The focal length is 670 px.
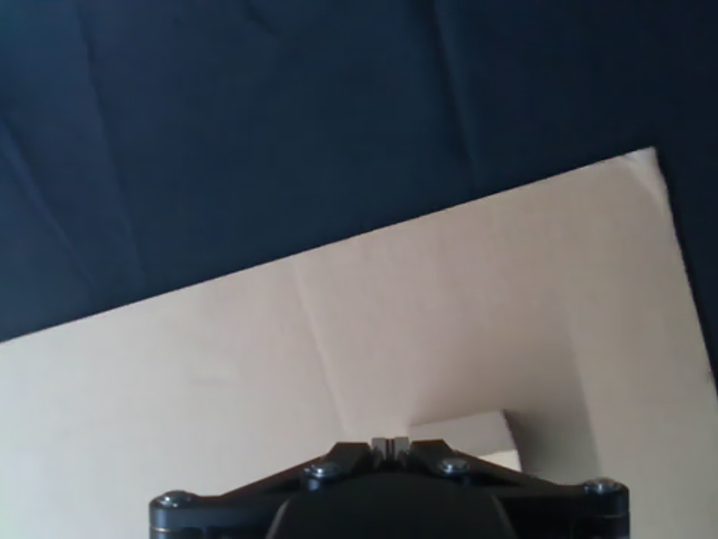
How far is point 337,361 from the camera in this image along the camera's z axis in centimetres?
42.5

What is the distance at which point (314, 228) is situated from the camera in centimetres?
41.7

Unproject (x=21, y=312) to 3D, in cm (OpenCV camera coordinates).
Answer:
(-21.0, 2.6, 43.8)

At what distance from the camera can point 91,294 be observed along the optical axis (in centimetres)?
43.3

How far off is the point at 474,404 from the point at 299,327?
12.0 cm

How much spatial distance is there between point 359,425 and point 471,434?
7.5 centimetres

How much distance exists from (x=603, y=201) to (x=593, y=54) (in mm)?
86

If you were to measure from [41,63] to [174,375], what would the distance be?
0.203 m

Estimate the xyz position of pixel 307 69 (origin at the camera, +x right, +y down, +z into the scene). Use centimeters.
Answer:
(-3.1, -11.9, 40.5)

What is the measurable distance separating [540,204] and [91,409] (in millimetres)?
308

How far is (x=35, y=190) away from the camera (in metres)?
0.427

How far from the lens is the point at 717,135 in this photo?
0.390 m

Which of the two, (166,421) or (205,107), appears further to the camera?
(166,421)

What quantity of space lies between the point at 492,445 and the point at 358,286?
123 mm

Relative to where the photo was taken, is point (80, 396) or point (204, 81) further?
point (80, 396)

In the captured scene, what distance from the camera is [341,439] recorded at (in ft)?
1.415

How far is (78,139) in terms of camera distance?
0.421 metres

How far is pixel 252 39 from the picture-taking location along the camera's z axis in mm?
405

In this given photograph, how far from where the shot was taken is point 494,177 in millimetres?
404

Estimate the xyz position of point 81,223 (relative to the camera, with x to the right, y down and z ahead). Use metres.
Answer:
(-0.170, -0.028, 0.428)

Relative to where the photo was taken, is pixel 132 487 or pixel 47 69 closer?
pixel 47 69
